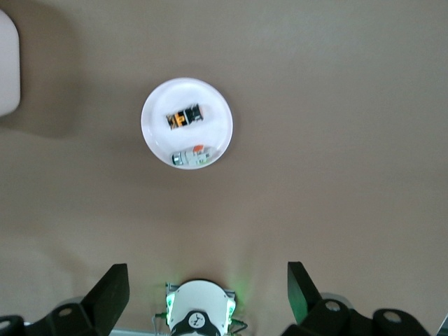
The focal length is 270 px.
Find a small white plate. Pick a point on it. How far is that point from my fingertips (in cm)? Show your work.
Where the fingertips would meet: at (207, 267), depth ≈ 16.4 cm
Small white plate: at (176, 94), depth ≈ 52.8 cm
Forward = object depth − fingertip depth = 52.8 − 16.4 = 36.4 cm
Right of the fingertips ≈ -8.5 cm
Down from the fingertips ≈ -20.5 cm
Straight-line distance = √(forward² + right² + down²) = √(36.4² + (-8.5)² + (-20.5)²) = 42.6 cm
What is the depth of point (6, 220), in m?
0.664
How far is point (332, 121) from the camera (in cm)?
54.6
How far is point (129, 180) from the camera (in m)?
0.611
